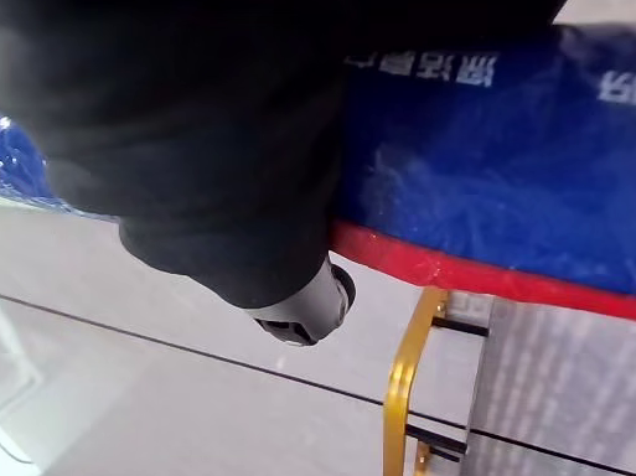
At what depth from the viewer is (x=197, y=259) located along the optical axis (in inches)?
2.84

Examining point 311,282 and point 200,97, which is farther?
point 311,282

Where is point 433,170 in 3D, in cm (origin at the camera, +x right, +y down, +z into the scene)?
(2.2, -1.3, 7.2)

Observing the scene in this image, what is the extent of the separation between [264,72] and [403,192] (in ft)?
0.118

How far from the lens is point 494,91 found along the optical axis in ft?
0.220

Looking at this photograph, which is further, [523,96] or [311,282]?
[311,282]

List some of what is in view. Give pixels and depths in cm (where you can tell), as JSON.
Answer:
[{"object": "gold wire rack", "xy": [396, 418]}, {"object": "tube", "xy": [626, 193], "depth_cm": 6.1}]

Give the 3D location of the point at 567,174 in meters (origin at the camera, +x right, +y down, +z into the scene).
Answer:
(0.041, -0.010, 0.062)

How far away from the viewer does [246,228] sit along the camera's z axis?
0.069 metres

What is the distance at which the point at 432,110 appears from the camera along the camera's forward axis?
7.1cm

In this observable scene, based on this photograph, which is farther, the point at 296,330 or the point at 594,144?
the point at 296,330

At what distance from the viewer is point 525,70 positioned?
65 mm

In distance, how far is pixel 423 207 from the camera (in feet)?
0.245

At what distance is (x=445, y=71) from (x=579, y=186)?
0.101 feet

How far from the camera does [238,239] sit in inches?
2.76

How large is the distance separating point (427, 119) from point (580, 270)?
0.038m

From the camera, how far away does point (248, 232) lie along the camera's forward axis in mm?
70
